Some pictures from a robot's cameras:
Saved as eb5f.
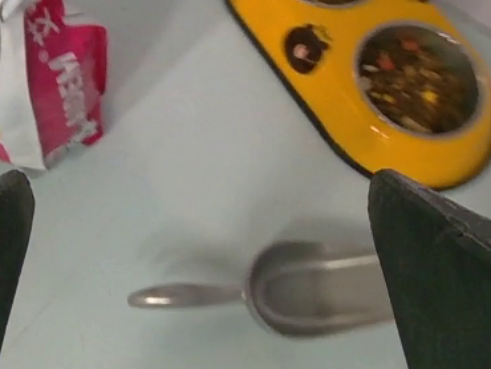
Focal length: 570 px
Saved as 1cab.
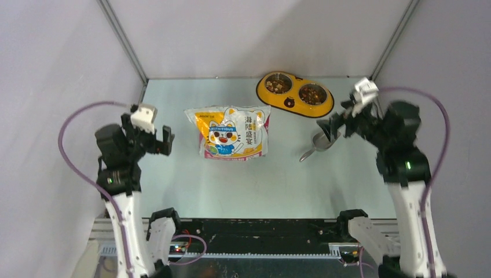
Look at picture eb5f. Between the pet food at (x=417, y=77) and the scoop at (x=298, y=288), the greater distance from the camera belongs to the pet food.
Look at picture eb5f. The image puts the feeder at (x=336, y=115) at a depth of 56.9 cm.
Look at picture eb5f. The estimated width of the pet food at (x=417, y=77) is 12.6 cm.
